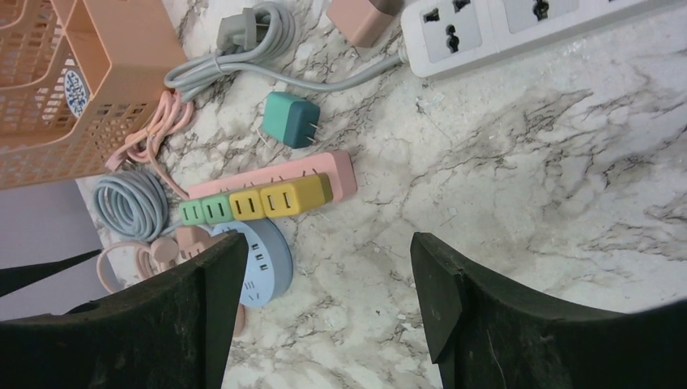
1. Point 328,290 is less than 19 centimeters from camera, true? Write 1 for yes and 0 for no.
0
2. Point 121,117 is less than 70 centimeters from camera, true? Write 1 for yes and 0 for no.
1
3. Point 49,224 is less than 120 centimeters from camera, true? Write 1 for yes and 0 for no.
1
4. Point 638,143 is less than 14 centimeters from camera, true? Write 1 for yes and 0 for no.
0
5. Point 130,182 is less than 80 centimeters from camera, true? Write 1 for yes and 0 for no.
1
